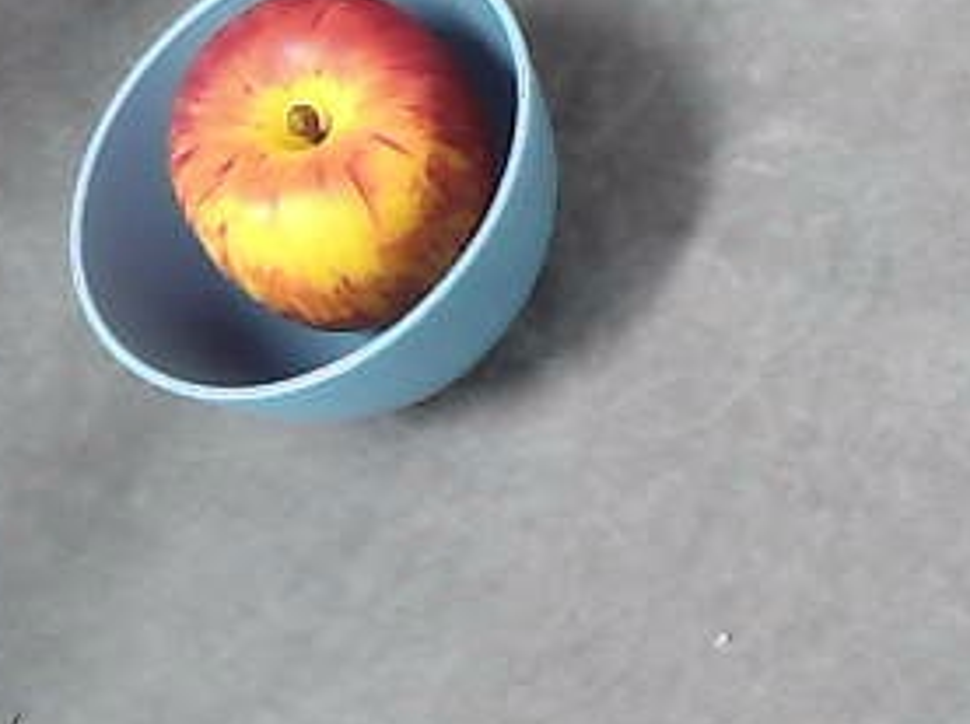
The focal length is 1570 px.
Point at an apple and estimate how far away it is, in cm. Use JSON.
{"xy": [327, 127], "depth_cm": 35.5}
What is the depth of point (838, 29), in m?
0.386
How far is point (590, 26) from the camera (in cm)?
41.4
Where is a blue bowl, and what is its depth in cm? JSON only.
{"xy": [155, 299], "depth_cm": 37.9}
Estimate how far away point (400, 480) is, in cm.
39.0
